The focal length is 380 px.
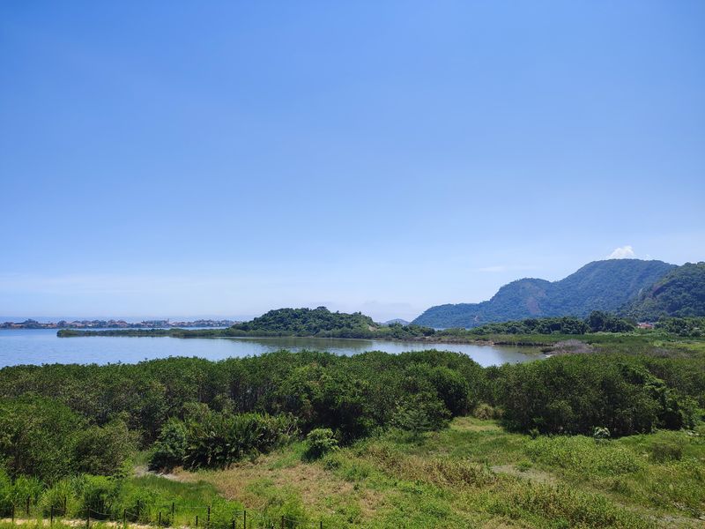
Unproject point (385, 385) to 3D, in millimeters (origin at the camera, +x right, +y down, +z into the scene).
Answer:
(2584, 9473, 29672)

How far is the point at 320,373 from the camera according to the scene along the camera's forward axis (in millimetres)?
29969

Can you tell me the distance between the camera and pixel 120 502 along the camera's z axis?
42.2 ft

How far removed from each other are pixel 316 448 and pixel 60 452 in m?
12.4

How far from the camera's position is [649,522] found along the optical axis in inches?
520

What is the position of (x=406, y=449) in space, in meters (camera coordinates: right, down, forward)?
(3.34, 11.37, 23.38)

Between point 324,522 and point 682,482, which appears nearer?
point 324,522

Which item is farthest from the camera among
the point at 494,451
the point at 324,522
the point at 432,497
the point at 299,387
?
the point at 299,387

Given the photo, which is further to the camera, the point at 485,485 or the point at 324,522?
the point at 485,485

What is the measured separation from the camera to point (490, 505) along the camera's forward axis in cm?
1471

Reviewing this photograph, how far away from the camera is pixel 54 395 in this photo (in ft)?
74.7

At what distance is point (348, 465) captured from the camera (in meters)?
20.1

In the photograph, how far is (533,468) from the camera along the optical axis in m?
19.5

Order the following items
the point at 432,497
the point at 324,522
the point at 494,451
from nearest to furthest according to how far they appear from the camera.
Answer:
the point at 324,522
the point at 432,497
the point at 494,451

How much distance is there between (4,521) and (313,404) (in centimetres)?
1753

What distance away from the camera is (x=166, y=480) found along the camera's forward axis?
723 inches

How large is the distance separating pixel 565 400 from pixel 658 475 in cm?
936

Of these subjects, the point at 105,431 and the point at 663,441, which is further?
the point at 663,441

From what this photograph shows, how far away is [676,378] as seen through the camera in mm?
34406

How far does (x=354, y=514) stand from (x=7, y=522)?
10844 mm

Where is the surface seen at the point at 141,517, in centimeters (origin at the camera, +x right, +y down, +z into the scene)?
(-704, 845, 1266)

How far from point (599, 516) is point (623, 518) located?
779 mm

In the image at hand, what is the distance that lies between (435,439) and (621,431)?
13641 mm
